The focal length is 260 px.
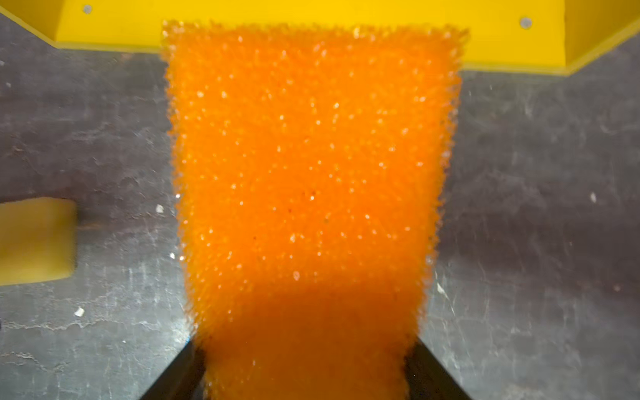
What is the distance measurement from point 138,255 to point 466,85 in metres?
0.334

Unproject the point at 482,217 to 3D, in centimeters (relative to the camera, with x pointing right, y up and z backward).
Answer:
(13.3, -1.2, -22.7)

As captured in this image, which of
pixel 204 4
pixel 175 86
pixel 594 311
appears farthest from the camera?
pixel 204 4

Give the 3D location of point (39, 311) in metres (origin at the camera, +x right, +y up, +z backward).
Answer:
(-0.269, -0.099, -0.233)

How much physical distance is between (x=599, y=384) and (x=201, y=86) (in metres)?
0.316

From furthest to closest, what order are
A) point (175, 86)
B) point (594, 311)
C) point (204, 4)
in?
1. point (204, 4)
2. point (594, 311)
3. point (175, 86)

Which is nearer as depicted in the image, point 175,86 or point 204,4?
point 175,86

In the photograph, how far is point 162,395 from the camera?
61 mm

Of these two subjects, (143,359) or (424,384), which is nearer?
(424,384)

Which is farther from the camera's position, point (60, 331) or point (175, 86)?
point (60, 331)

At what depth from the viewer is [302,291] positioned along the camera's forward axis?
72 mm

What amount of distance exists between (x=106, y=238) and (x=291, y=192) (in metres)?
0.265

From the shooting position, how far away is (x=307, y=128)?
61 mm

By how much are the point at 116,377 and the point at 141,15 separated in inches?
12.86

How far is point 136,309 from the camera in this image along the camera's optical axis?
0.230 metres

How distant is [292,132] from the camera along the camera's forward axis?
6.1cm

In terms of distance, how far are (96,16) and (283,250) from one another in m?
0.347

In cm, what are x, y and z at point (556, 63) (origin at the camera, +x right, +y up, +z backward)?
(19.3, 10.6, -22.4)

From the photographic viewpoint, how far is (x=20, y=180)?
0.246 m

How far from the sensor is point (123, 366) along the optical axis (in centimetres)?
22.6

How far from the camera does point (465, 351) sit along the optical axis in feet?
0.716

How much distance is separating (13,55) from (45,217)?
20.3cm

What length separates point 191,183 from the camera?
6.4 centimetres
